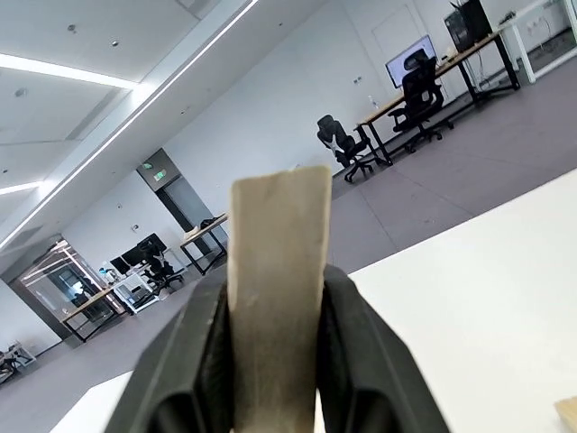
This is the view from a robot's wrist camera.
Find the distance between the spot at pixel <292, 220> and the camera. (Unit: meters) 0.067
Say the depth of the spot at pixel <300, 274>. (Unit: meters) 0.067
what depth is the leg @ <277, 299> at
(Unit: meters) 0.067
Looking at this photo, what's the depth of the spot at pixel <272, 337> (meters)? 0.068
What's the camera depth reading for the spot at pixel <296, 348> (meters)? 0.069
